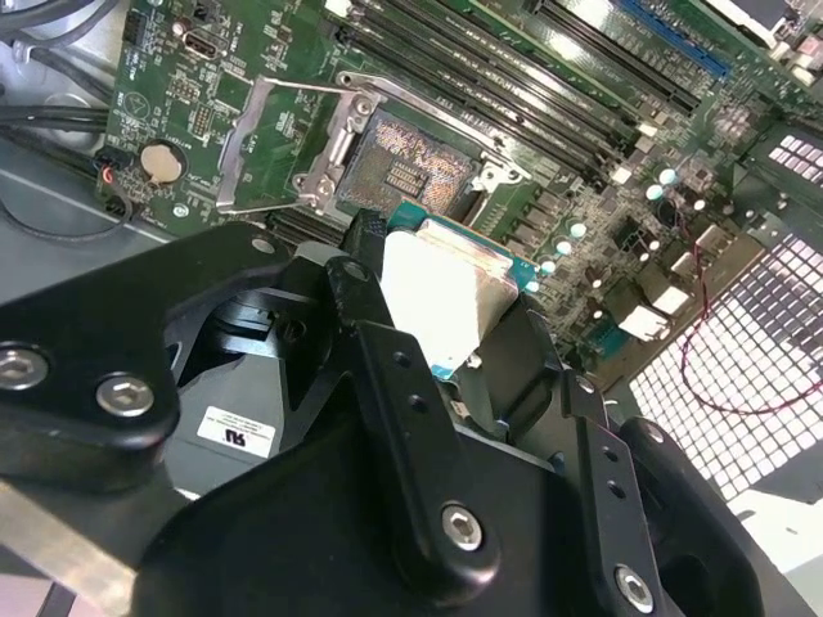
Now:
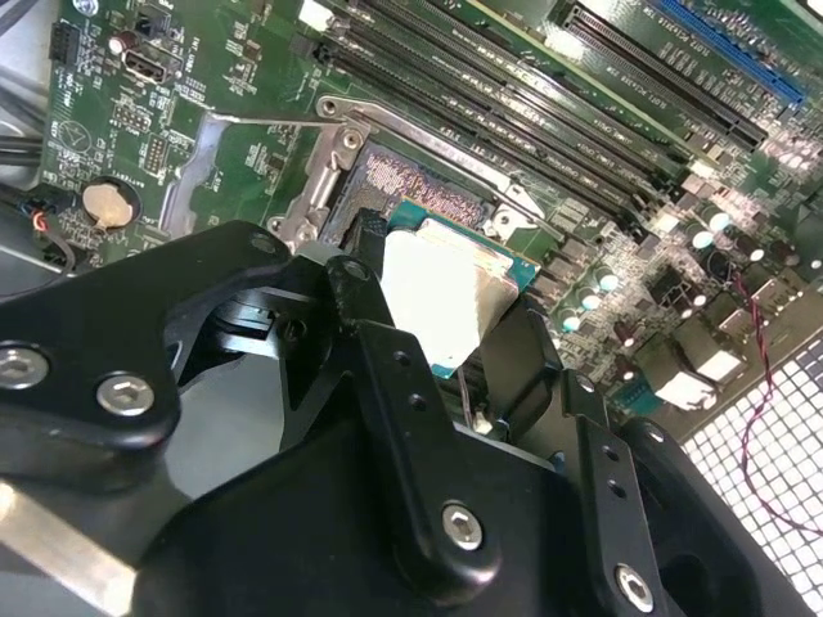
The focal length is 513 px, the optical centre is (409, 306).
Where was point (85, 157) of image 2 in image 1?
[144, 123]
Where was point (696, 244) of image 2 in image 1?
[649, 196]
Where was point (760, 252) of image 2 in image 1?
[702, 202]
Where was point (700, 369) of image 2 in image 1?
[655, 304]
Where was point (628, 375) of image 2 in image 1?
[597, 314]
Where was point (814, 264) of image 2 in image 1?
[748, 213]
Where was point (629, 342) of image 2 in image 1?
[597, 283]
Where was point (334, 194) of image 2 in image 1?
[349, 154]
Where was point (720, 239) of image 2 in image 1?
[670, 192]
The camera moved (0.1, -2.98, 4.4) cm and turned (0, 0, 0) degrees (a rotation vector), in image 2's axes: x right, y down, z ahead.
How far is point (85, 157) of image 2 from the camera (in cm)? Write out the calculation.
Same point in image 1: (144, 123)
Lens distortion: small
With the camera's turn undone = (144, 123) rotated by (0, 0, 0) degrees = (144, 123)
Disparity in x = 144 - 85 = 59 px
Pixels from centre = 144 - 409 = -265 px
Depth = (focal length * move right - pixels from centre * move ahead) / disparity = (513 * 0.1 - (-265) * 4.4) / 59 = (51.3 - (-1166)) / 59 = 1217.3 / 59 = 20.6 cm
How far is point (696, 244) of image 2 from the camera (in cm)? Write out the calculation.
Same point in image 1: (649, 196)
Lens distortion: small
With the camera's turn undone = (649, 196) rotated by (0, 0, 0) degrees = (649, 196)
Disparity in y = 196 - 244 = -48 px
Pixels from centre = 196 - 306 = -110 px
Depth = (focal length * move down - pixels from centre * move ahead) / disparity = (513 * (-2.98) - (-110) * 4.4) / (-48) = (-1528.74 - (-484)) / (-48) = -1044.74 / (-48) = 21.8 cm
